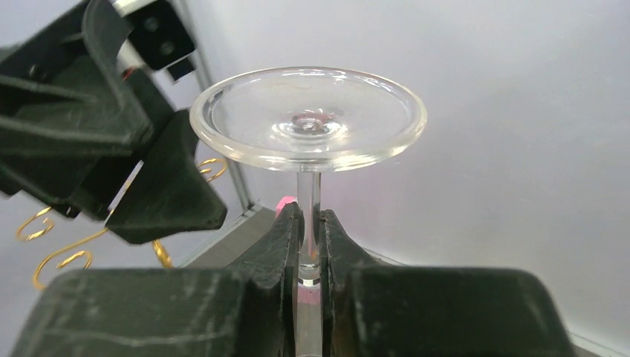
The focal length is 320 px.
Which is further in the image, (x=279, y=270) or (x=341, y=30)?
(x=341, y=30)

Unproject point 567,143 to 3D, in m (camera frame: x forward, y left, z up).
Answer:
(0.386, -0.304, 0.043)

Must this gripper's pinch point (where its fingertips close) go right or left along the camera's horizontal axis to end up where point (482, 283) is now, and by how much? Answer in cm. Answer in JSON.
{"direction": "right", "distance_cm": 2.0}

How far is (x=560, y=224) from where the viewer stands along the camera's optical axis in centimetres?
43.6

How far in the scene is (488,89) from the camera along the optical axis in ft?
1.349

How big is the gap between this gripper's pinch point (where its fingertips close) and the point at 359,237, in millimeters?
596

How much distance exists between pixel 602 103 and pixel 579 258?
223mm

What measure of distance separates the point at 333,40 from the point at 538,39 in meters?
0.283

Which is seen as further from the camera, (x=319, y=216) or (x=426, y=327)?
(x=319, y=216)

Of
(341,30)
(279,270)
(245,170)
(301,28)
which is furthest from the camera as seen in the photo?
(245,170)

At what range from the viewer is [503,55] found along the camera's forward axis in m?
0.382

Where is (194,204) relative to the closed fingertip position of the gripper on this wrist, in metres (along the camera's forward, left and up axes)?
(0.012, 0.058, 0.004)

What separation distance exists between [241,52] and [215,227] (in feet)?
1.966

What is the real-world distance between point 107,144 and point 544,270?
58.2cm

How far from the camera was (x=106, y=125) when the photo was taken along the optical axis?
118 millimetres

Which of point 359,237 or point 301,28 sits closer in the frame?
point 301,28

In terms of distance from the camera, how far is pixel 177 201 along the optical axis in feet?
0.544

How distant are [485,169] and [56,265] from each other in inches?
31.64

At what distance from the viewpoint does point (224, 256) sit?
0.772 metres

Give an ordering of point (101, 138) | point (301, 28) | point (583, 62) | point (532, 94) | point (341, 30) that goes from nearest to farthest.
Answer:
point (101, 138) → point (583, 62) → point (532, 94) → point (341, 30) → point (301, 28)

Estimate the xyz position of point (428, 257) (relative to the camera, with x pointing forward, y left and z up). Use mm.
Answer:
(623, -217, -152)

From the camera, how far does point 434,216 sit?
0.566 m

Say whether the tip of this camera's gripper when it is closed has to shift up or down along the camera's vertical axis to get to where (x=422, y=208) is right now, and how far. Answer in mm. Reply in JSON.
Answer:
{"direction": "down", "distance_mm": 35}

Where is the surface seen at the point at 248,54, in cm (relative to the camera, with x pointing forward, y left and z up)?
(65.9, 14.1, 25.7)

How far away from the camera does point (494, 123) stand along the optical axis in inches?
16.81

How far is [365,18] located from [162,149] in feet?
1.255

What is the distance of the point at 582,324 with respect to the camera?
49.2 centimetres
